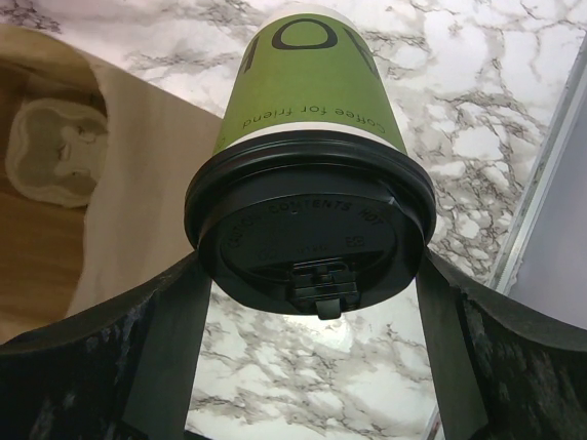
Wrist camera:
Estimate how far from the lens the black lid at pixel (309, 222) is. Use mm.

Roughly 116 millimeters from the viewpoint.

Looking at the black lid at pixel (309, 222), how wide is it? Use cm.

Roughly 7.9 centimeters.

